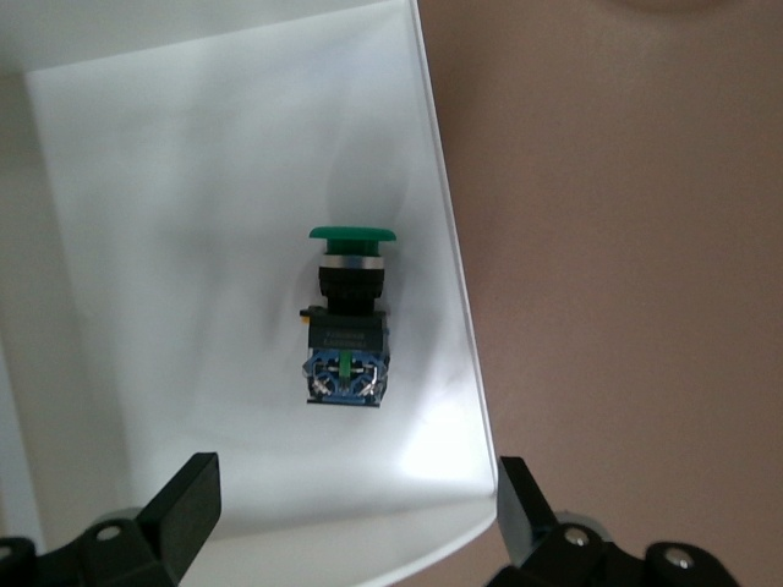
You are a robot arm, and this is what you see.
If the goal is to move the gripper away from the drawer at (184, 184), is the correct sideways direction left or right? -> right
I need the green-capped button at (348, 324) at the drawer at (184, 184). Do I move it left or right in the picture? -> left
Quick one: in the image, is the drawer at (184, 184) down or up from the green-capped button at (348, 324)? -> up
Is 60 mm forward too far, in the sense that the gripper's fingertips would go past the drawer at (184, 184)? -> No
